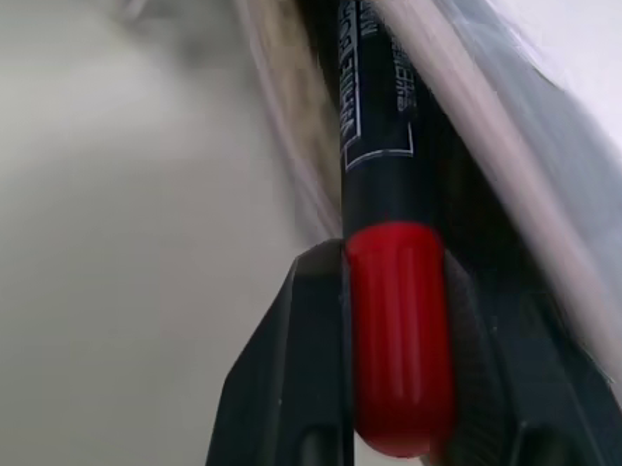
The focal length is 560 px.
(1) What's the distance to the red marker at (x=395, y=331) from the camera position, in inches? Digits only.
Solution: 2.9
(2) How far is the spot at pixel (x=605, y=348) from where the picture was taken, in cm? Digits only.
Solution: 6.8
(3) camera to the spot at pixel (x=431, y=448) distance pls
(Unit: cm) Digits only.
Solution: 7.2
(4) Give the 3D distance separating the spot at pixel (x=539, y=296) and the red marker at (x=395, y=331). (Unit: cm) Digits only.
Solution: 1.9
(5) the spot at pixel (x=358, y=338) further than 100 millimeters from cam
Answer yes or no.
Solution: No.
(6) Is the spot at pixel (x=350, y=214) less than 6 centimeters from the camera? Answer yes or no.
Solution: No.
